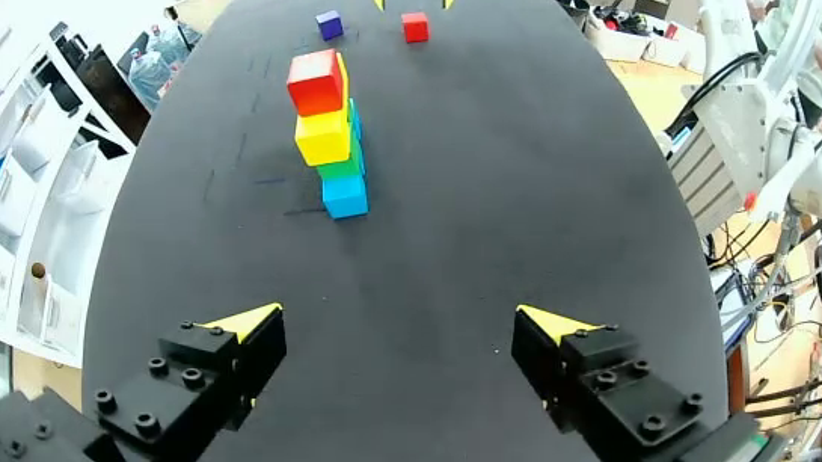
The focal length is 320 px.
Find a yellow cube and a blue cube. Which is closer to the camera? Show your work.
Yellow cube: at (325, 138), depth ≈ 19.7 cm
Blue cube: at (344, 194), depth ≈ 24.0 cm
Compare the depths: 19.7 < 24.0
Answer: yellow cube
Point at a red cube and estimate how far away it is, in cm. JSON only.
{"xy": [314, 82], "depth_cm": 18.1}
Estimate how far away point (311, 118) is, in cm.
20.0
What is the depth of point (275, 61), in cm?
40.5
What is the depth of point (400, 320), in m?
0.215
